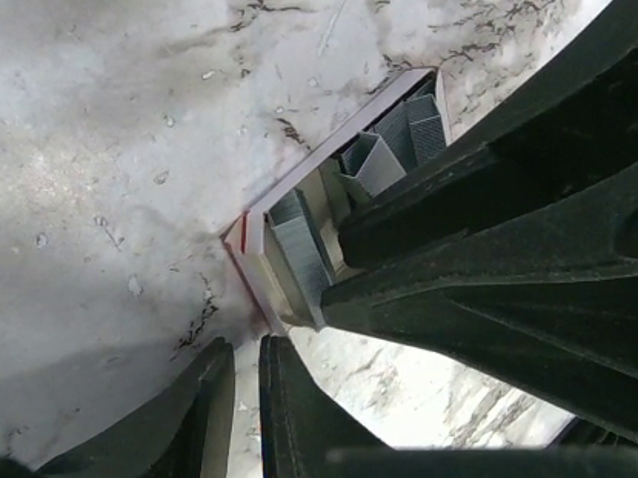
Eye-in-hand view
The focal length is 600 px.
[request] Is the point at column 458, row 5 less than 2.9 inches away from where the picture was taken?
(a) No
(b) Yes
[reply] (a)
[request] Compute the depth of the point at column 363, row 429 in camera coordinates.
(a) 6.7 inches
(b) 1.8 inches
(c) 0.9 inches
(d) 3.5 inches
[reply] (d)
[request] Nearer to camera: the point at column 160, row 8, or the point at column 305, row 315?
(a) the point at column 160, row 8
(b) the point at column 305, row 315
[reply] (a)
[request] Where along the depth axis is the point at column 632, row 66, counting from the camera?
(a) 2.0 inches
(b) 3.9 inches
[reply] (b)
